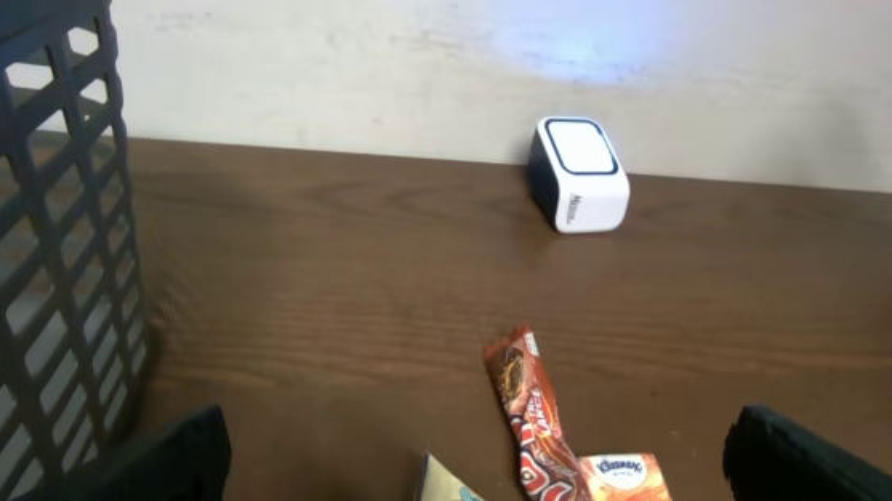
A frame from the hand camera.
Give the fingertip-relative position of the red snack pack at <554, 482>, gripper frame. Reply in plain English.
48 millimetres to the right, 187 millimetres down and 145 millimetres forward from the fingertips.

